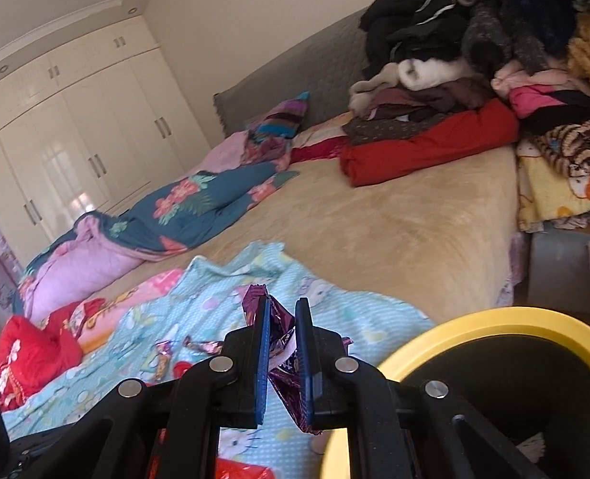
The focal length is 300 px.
Pixel 202,187 or pixel 172,57: which one is nearer the camera?
pixel 202,187
Seen from the camera, which is farther off, pixel 227,131 or pixel 409,265?
pixel 227,131
What is the Euclidean distance between pixel 240,277 and pixel 134,93 (cm)? Roughly is fine. Spell it out.
two hundred ninety-two centimetres
What's the camera's distance to pixel 134,93 (cm)? Roughly is fine. Spell it out.
two hundred forty-six centimetres
Which has the lower depth value, pixel 397,125 or pixel 240,277?
pixel 240,277
Between pixel 409,265 and pixel 227,131, what's the distance (cm)? Roughly is fine. Spell it out.
two hundred twenty-one centimetres
